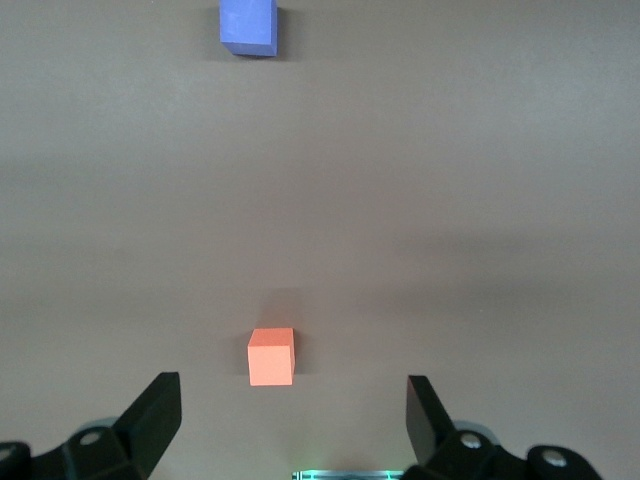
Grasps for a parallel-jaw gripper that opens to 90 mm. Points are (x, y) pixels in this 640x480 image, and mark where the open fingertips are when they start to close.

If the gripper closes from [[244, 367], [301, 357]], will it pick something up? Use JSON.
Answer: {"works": true}

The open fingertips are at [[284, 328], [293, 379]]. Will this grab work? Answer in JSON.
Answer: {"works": true}

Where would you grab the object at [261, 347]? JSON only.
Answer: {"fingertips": [[245, 355], [300, 354]]}

